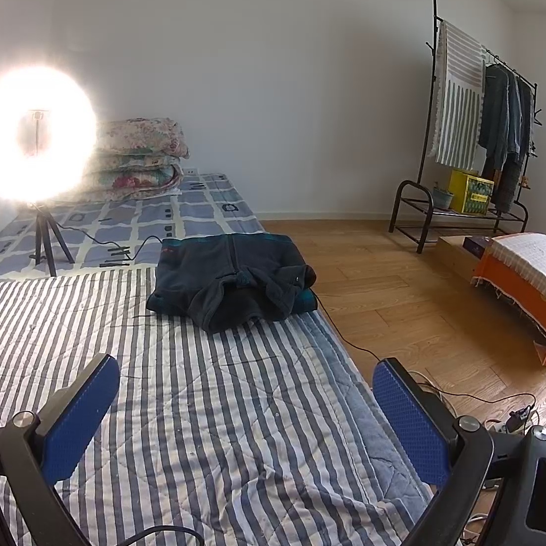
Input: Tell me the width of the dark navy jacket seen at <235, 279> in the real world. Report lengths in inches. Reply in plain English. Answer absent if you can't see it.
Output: 11.7 in, roughly.
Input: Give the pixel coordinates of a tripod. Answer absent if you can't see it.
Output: <36, 136>
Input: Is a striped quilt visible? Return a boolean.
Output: true
